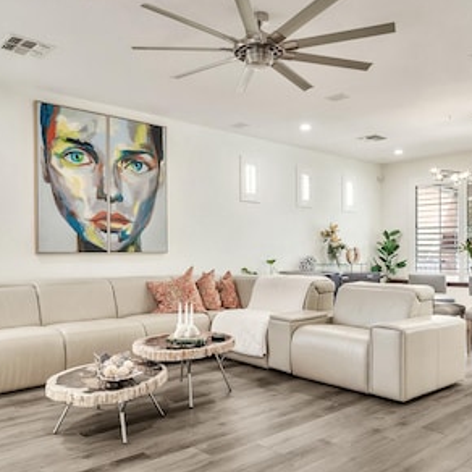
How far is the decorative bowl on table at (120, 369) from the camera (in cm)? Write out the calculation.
Opposite edges: (94, 372), (141, 372)
Actual span ≈ 30.5 cm
Apparent span = 141 - 94 = 47 px
Focal length ≈ 480 px
Distance = focal length × actual span / apparent span = 480 × 30.5 / 47 = 311.5 cm
